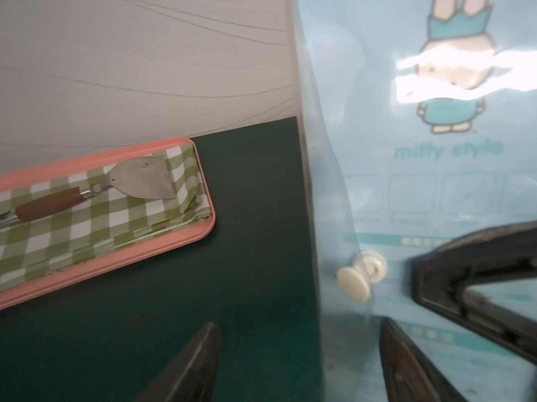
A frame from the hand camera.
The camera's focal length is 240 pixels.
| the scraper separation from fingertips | 38.0 centimeters |
